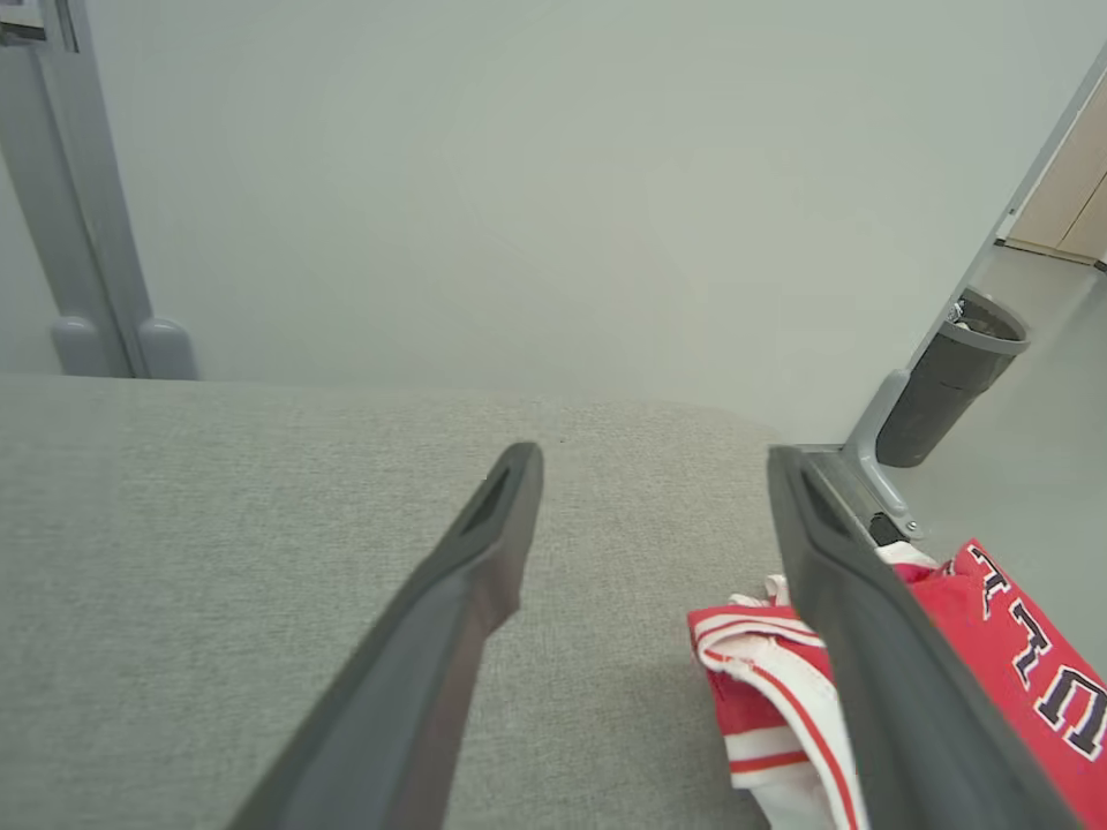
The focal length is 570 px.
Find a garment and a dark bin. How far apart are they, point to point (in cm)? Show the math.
Garment: at (759, 653), depth ≈ 18.6 cm
Dark bin: at (970, 355), depth ≈ 94.2 cm
Offset in the image plane ≈ 55.1 cm
Depth offset = 94.2 - 18.6 = 75.6 cm
Distance = √(offset in the image plane² + depth offset²) = √(55.1² + 75.6²) = 93.5 cm
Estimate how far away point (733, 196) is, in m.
0.628
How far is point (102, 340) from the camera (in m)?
0.526
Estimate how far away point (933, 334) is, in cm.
89.3
